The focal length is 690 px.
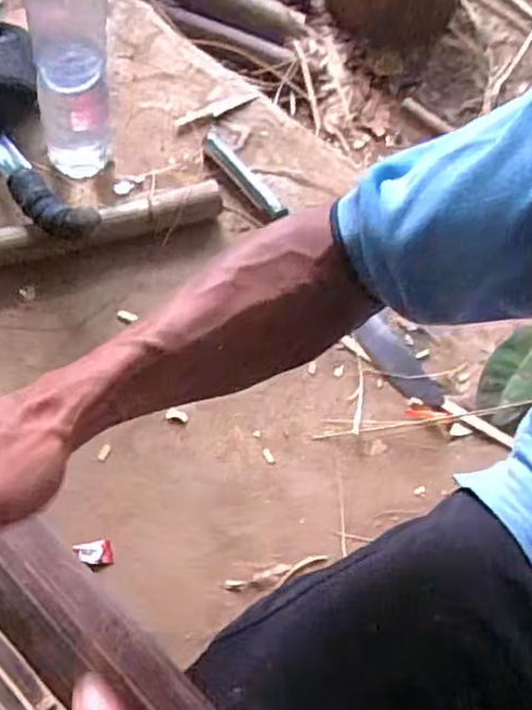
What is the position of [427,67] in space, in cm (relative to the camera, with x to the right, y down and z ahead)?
(29.8, -54.4, 142.7)

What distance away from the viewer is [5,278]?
2.657ft

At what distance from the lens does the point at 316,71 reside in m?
1.376

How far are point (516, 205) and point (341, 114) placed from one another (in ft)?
3.528

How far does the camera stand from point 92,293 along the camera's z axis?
0.835 m

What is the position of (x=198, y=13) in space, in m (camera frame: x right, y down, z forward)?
(-0.134, -0.608, 1.295)

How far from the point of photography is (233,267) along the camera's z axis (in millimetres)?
389

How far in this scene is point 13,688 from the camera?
35.8 centimetres

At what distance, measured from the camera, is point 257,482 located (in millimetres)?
792

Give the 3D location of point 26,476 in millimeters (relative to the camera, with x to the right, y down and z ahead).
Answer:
(-101, 52, 272)

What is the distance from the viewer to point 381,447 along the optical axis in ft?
2.707

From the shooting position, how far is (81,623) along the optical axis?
371 mm

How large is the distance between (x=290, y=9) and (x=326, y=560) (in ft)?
3.556

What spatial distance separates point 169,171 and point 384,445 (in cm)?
45.4

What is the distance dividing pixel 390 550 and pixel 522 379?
1.372 ft

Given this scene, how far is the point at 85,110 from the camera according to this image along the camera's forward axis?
2.680ft
